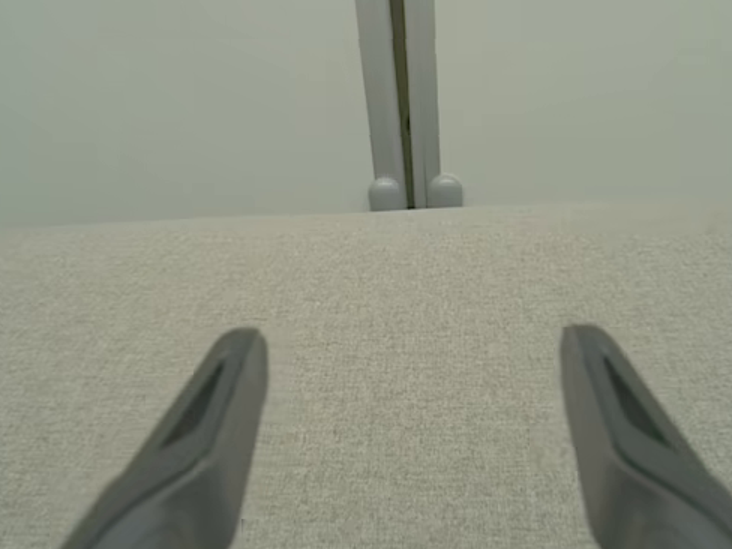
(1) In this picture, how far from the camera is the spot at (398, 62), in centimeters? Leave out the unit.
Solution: 81.0
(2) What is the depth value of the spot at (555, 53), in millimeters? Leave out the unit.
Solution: 775
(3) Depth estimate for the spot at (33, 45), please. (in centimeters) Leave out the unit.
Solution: 84.0
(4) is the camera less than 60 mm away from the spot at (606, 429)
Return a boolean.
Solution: False
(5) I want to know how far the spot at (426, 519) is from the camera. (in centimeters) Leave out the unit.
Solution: 26.0
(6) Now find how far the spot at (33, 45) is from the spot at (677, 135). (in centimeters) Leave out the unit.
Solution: 71.6
